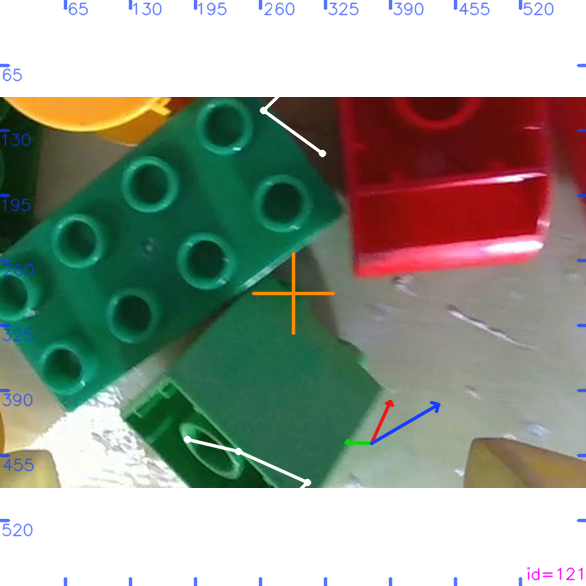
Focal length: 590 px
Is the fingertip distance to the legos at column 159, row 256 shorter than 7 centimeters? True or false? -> true
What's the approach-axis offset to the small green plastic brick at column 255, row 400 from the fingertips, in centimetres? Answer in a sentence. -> The forward distance from the fingertips along the gripper's pointing direction to the small green plastic brick at column 255, row 400 is 0.9 centimeters.
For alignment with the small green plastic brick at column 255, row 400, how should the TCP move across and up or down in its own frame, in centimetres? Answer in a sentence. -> The in-plane displacement between the gripper axis and the small green plastic brick at column 255, row 400 amounts to 0.1 centimeters left and 0.7 centimeters up.
